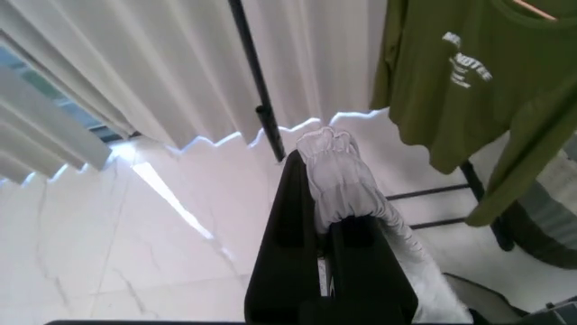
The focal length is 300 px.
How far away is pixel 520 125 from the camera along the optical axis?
1.732ft

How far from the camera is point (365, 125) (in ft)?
4.98

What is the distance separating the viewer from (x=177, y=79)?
1.31 m

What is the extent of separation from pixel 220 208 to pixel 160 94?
611 mm

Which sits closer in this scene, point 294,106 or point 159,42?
point 159,42

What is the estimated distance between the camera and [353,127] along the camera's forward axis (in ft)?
4.98

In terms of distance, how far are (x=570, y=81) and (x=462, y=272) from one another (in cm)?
86.6

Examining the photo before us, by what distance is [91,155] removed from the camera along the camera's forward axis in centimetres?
161.8

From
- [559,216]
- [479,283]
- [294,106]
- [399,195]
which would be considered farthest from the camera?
[294,106]

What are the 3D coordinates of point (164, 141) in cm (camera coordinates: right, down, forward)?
(-66.9, -12.2, 160.8)

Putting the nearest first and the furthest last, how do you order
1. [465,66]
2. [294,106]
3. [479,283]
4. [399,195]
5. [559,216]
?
1. [465,66]
2. [559,216]
3. [479,283]
4. [399,195]
5. [294,106]

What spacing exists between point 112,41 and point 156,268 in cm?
95.9

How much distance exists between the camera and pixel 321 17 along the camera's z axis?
1.12 meters

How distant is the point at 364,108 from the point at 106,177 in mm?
1458

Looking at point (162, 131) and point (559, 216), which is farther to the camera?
point (162, 131)

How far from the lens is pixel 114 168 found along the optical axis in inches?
65.53

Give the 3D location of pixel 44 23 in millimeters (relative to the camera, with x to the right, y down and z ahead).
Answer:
(-903, -521, 1085)

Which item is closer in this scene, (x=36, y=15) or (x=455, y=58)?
(x=455, y=58)

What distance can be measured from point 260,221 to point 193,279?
0.37 metres

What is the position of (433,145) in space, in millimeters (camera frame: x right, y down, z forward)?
(404, -49, 804)

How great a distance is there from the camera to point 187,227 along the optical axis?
138.1 centimetres

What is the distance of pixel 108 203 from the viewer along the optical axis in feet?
5.03

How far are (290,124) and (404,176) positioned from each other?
626 mm
